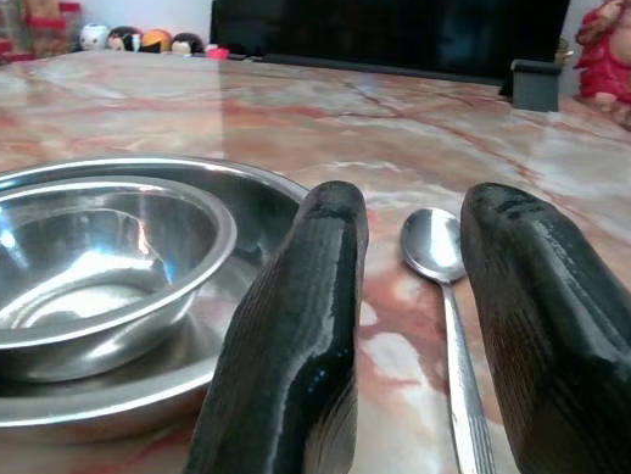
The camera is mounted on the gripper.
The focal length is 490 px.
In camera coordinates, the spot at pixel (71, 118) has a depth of 18.7 in.
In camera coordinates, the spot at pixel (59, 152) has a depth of 15.1 in.
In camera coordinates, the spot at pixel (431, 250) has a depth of 9.8 in.
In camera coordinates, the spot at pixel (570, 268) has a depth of 2.5 in.
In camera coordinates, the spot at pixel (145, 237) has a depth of 8.0 in.
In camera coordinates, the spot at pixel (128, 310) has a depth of 5.5 in.
